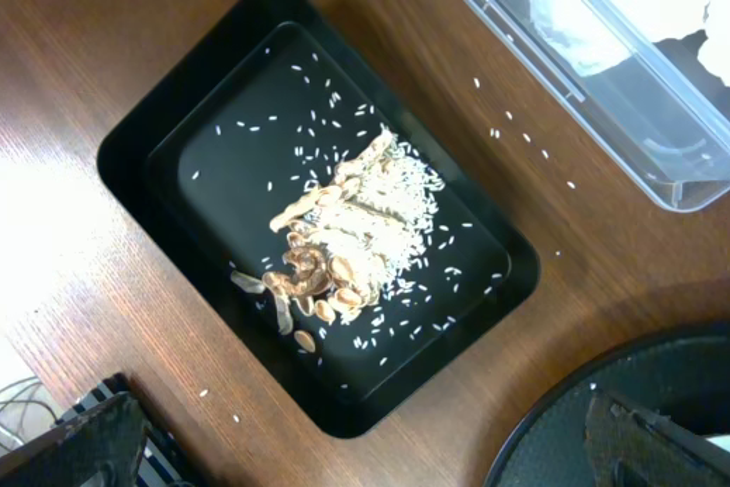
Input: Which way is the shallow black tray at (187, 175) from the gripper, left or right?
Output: Left
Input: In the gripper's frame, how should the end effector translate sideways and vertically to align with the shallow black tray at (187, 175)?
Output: 5.4 inches to the left, then 1.1 inches down
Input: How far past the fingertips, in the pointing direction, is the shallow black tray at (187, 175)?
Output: 10.5 inches
